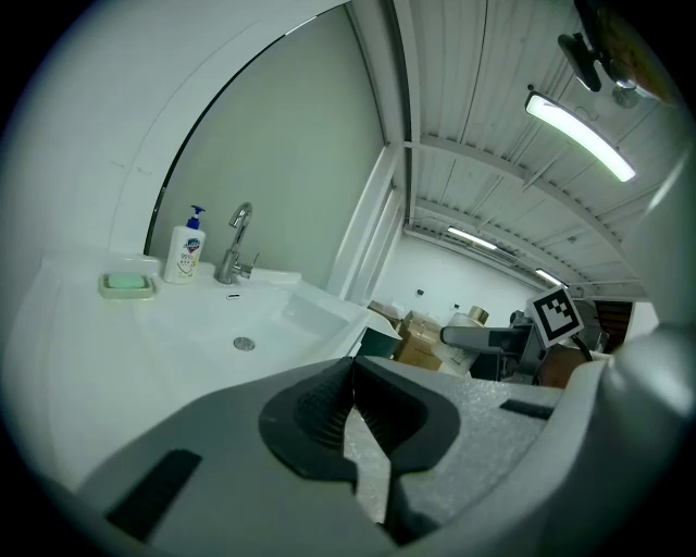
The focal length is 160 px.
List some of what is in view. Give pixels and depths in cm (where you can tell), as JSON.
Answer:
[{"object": "green soap dish", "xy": [127, 283]}, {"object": "soap dispenser", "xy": [186, 244]}, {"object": "tap", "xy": [237, 242], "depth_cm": 46.4}]

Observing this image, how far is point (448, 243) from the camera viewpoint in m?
4.223

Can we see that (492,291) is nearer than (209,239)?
No

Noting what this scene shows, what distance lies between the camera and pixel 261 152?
57.3 centimetres

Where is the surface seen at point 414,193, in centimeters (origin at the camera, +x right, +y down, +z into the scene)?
(128.3, -165.2, 290.5)

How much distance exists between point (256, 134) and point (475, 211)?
3832 mm

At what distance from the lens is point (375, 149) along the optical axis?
1.612 metres

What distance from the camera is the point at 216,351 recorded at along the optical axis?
368 mm

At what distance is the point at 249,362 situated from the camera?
0.402m

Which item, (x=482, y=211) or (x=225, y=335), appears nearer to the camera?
(x=225, y=335)

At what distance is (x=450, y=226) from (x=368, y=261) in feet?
7.367

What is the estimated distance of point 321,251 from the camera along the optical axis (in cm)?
142.5

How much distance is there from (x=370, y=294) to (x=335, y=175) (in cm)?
255.7

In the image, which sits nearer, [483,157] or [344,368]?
[344,368]

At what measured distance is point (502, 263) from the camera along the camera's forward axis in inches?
144.39

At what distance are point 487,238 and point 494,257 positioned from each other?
0.857 metres

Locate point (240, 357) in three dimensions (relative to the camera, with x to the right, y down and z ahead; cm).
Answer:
(-31.8, 23.6, 40.1)

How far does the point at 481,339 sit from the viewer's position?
0.160m
